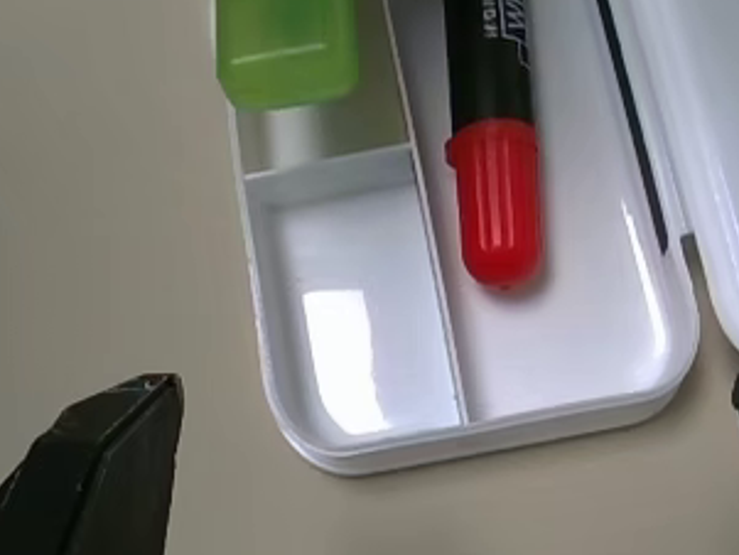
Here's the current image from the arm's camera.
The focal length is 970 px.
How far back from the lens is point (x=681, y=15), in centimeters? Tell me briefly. Point (x=681, y=15) has a depth from the camera of 19.5 cm.
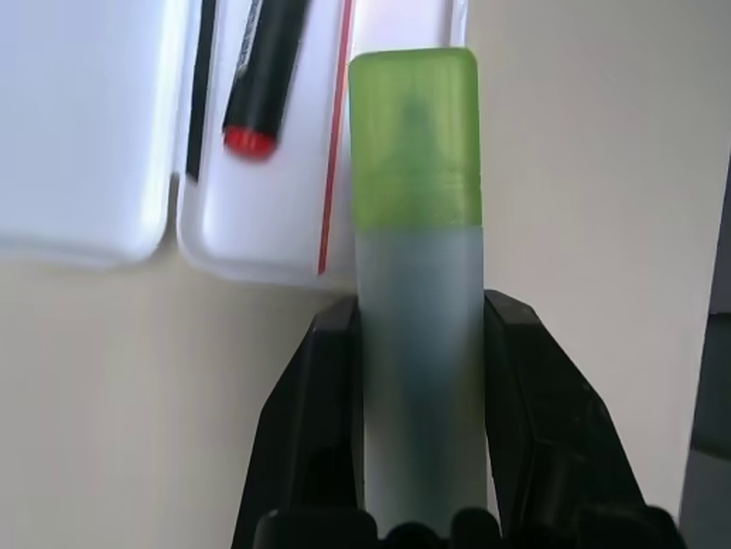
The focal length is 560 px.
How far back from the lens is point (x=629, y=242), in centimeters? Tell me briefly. Point (x=629, y=242) has a depth from the camera of 17.6 cm.
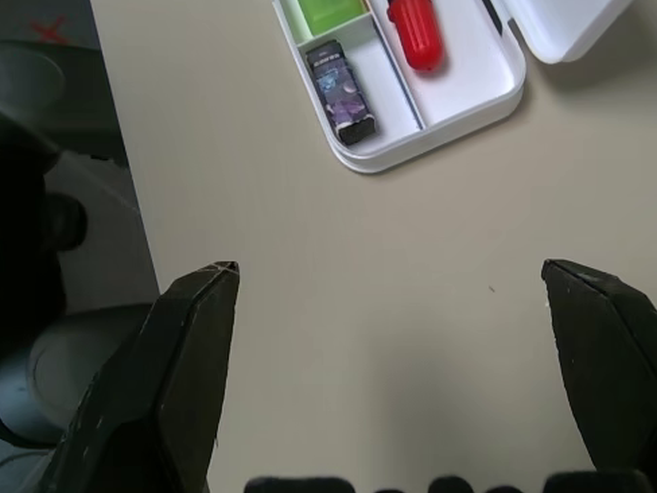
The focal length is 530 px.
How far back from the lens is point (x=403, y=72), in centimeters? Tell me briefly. Point (x=403, y=72) has a depth from the camera of 22.5 cm.
